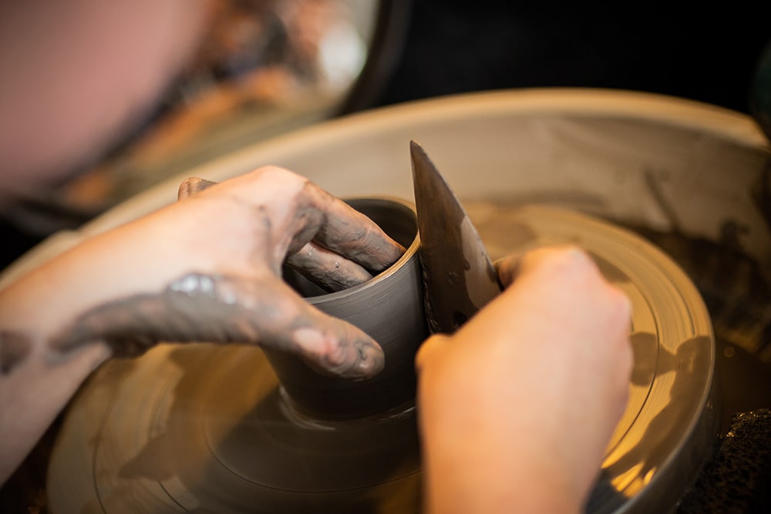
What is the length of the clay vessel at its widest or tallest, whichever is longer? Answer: 4.5 inches
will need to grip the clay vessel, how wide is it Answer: 2.9 inches
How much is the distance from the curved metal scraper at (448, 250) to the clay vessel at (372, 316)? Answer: 1.9 inches
